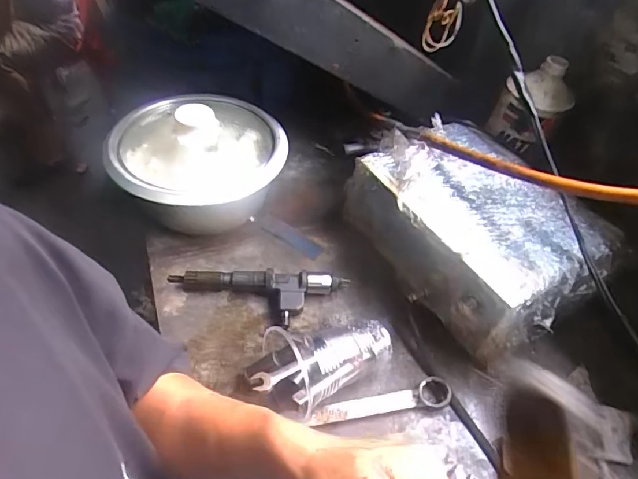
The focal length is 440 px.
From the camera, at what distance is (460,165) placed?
0.545m

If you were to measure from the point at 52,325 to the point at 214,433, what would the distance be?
139 mm

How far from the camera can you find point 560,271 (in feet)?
1.476

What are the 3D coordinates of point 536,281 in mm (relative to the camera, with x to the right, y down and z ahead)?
(212, 41, 433)

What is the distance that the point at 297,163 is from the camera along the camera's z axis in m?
0.709

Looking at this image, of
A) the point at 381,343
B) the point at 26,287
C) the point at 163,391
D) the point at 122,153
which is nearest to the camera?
the point at 26,287

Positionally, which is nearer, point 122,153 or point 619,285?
point 619,285

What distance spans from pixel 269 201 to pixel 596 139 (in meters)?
0.436

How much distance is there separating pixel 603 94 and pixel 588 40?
0.215 ft

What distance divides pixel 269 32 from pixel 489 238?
0.326 m

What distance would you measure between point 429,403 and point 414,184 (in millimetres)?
237

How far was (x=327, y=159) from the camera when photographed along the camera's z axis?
0.721 meters

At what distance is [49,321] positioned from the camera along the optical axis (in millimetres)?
213

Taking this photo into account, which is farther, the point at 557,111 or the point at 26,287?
the point at 557,111

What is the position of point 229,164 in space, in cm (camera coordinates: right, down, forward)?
(-12.1, -10.3, 60.1)

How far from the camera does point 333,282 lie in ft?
1.757

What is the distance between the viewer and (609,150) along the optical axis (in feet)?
1.738

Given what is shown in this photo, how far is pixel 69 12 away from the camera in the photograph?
186.0 cm

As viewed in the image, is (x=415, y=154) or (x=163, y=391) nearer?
(x=163, y=391)

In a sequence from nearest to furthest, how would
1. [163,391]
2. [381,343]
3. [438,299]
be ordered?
[163,391], [381,343], [438,299]

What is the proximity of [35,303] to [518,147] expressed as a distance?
1.866 feet

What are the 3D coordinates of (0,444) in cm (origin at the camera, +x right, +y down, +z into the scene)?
(-12.1, 7.8, 16.9)

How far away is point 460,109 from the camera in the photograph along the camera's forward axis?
696mm
